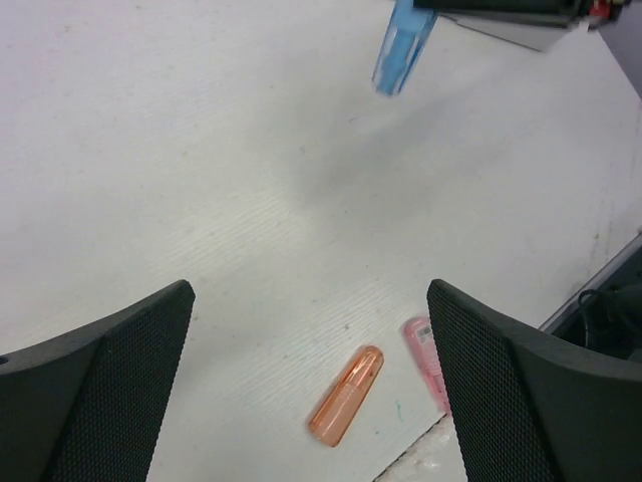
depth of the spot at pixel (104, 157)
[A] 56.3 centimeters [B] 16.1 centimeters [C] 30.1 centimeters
[C]
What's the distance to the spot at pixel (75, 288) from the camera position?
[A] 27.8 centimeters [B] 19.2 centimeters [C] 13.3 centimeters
[A]
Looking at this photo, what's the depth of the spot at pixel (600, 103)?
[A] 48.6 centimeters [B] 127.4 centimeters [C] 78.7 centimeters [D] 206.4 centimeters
[A]
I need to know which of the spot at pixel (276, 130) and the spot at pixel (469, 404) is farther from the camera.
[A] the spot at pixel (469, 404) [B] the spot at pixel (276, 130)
[B]
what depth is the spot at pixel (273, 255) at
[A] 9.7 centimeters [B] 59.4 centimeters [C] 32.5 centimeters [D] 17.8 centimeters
[C]
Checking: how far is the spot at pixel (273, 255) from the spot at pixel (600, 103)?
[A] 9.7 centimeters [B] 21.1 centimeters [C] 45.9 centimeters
[C]
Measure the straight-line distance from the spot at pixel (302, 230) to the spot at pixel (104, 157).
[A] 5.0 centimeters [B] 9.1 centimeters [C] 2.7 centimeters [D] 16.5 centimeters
[D]
